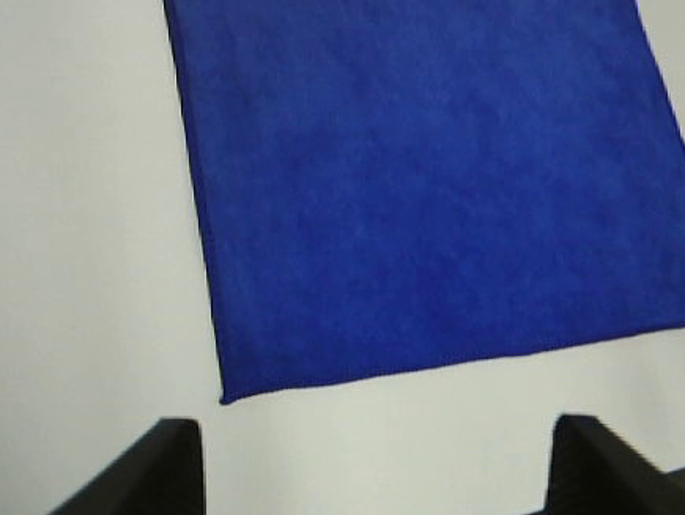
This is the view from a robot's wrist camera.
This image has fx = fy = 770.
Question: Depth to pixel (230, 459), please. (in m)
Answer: Looks like 0.331m.

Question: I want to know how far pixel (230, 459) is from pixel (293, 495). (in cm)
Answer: About 3.2cm, straight-line.

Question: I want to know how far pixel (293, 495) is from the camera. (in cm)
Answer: Depth: 33.6cm.

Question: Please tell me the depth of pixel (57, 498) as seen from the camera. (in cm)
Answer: Approximately 30.1cm.

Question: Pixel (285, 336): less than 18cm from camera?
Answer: no

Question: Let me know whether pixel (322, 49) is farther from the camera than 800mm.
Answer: no

